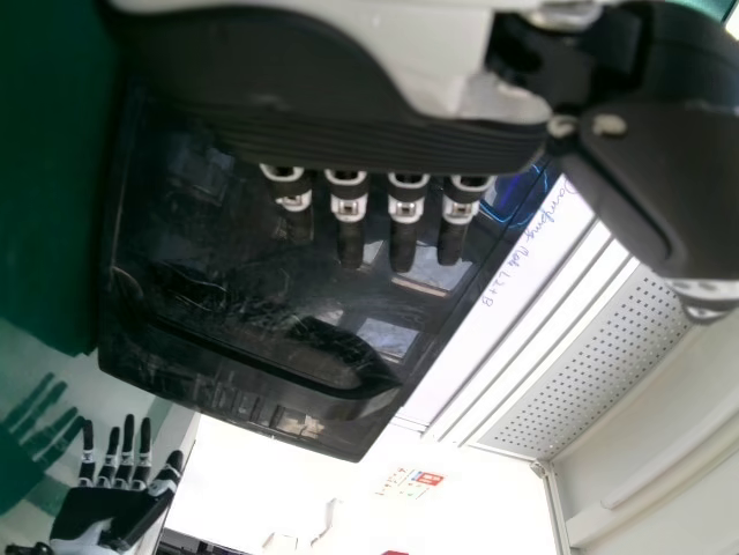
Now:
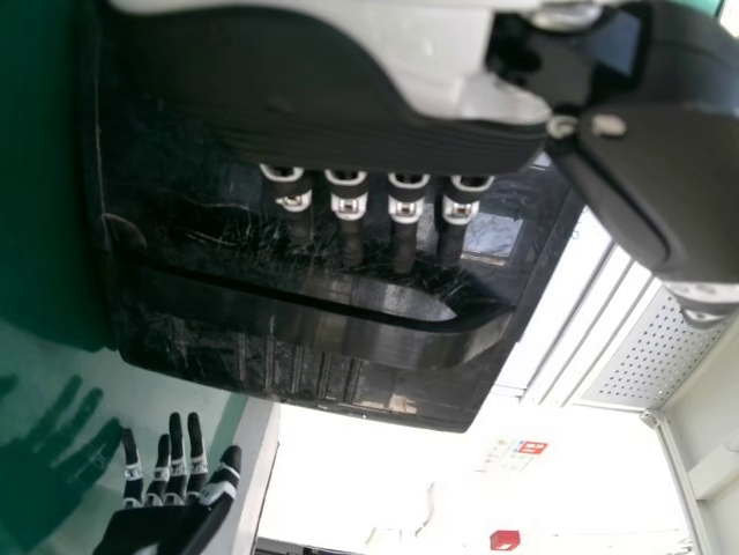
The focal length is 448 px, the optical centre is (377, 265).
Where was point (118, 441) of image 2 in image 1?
[79, 429]
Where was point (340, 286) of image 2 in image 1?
[280, 352]
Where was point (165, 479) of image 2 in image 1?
[114, 465]
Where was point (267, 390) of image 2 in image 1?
[212, 410]
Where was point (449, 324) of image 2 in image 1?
[352, 392]
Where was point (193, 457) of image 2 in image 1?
[141, 452]
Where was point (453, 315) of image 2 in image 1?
[358, 383]
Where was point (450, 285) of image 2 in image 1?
[359, 362]
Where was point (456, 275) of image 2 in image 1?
[365, 356]
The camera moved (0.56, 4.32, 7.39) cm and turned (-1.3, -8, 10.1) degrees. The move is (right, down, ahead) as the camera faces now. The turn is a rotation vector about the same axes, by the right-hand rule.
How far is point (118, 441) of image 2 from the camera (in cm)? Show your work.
In image 1: (79, 429)
Lens distortion: too large to triangulate
Depth ~ 26.6 cm
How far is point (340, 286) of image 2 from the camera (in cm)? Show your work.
In image 1: (280, 352)
Lens distortion: small
With the camera's turn undone = (280, 352) rotated by (1.3, 8, -10.1) degrees = (359, 350)
Shift in y = 350 - 286 = 64 px
Pixels from centre = 350 - 265 = 85 px
Depth = (focal length * move down - pixels from centre * move ahead) / shift = (448 * 4.32 - 85 * 7.39) / 64 = (1935.36 - 628.15) / 64 = 1307.21 / 64 = 20.4 cm
